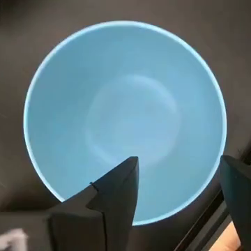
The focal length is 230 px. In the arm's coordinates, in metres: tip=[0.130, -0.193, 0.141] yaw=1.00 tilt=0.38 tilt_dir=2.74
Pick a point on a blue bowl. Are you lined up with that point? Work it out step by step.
Blue bowl: at (125, 118)
Going straight down, the gripper lands at: (177, 148)
Error right in the image ≈ -0.053 m
Error up in the image ≈ 0.028 m
Image right, in the arm's axes = (cos(yaw), sin(yaw)) = (cos(1.00), sin(1.00)) = (0.540, 0.841)
Image up, in the arm's axes = (-sin(yaw), cos(yaw)) = (-0.841, 0.540)
Move = error right × image right + error up × image up = -0.053 × (0.540, 0.841) + 0.028 × (-0.841, 0.540) = (-0.052, -0.029) m
New position = tip + move = (0.130, -0.193) + (-0.052, -0.029) = (0.078, -0.222) m
Distance to move = √((-0.052)² + (-0.029)²) = 0.060 m
Lined up (within 0.02 m)? 0.060 ≥ 0.02, so no
